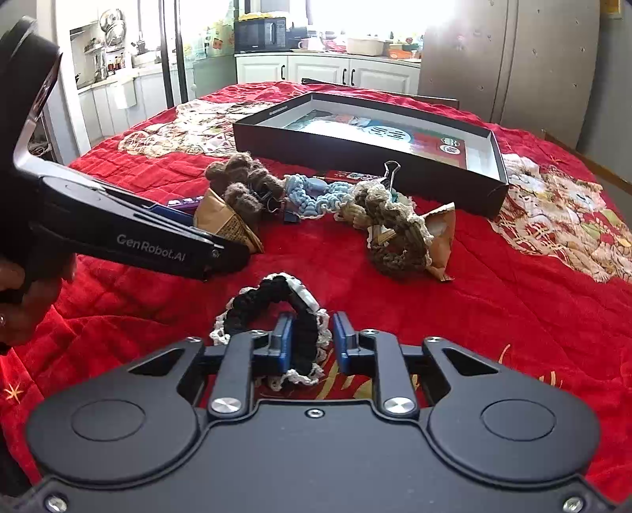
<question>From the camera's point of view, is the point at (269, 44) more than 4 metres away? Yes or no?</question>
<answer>No</answer>
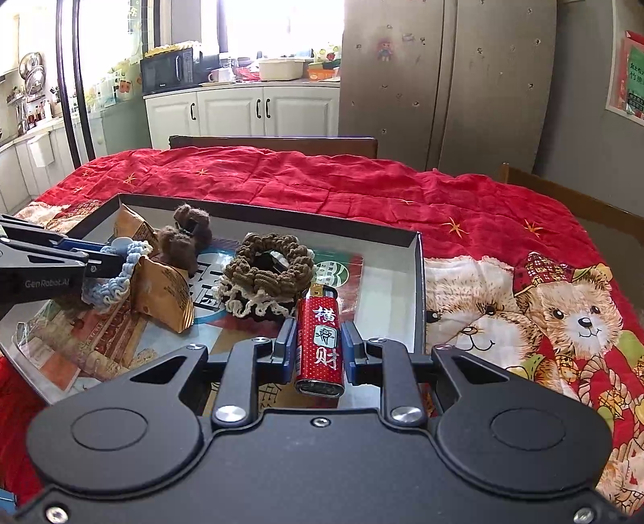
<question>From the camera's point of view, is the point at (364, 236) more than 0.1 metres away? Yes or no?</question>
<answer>Yes</answer>
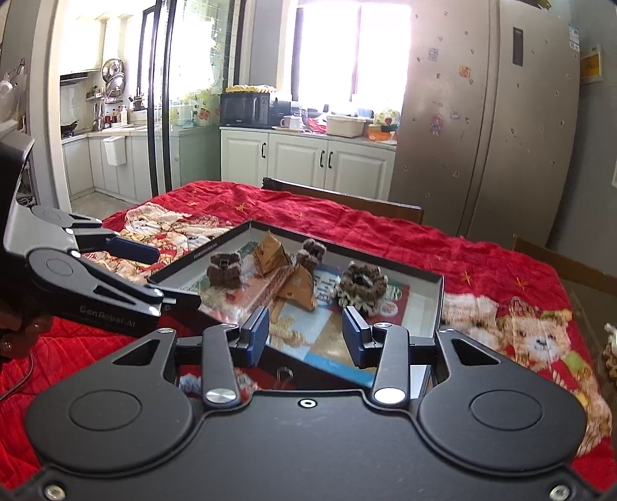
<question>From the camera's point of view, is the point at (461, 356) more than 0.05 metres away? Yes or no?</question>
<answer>Yes</answer>
